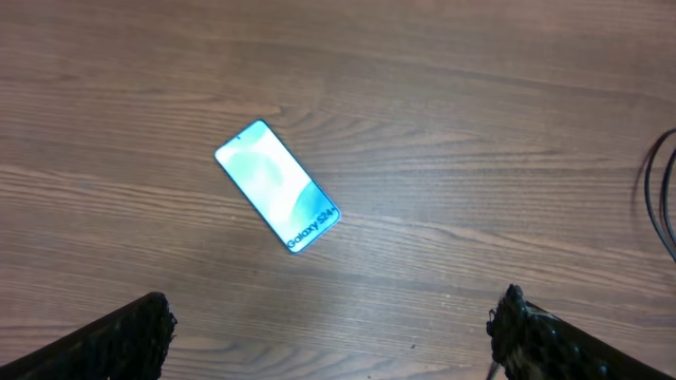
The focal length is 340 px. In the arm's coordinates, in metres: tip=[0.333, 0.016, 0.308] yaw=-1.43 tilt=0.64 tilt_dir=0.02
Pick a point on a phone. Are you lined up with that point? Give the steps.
Phone: pixel (294, 206)
Going straight down, the gripper lands at: (313, 265)
Gap right in the picture ≈ -0.024 m
Gap up in the picture ≈ 0.067 m
Picture right, in the arm's axes = (cos(yaw), sin(yaw)) = (cos(-1.43), sin(-1.43)) = (0.140, -0.990)
Picture up, in the arm's axes = (-sin(yaw), cos(yaw)) = (0.990, 0.140)
Move = gap right · picture right + gap up · picture up = -0.024 · (0.140, -0.990) + 0.067 · (0.990, 0.140) = (0.063, 0.033) m
Target = tip + move = (0.333, 0.016) + (0.063, 0.033) = (0.396, 0.049) m
Length of the move = √(0.063² + 0.033²) = 0.071 m
Lined up (within 0.02 m)? 0.071 ≥ 0.02, so no
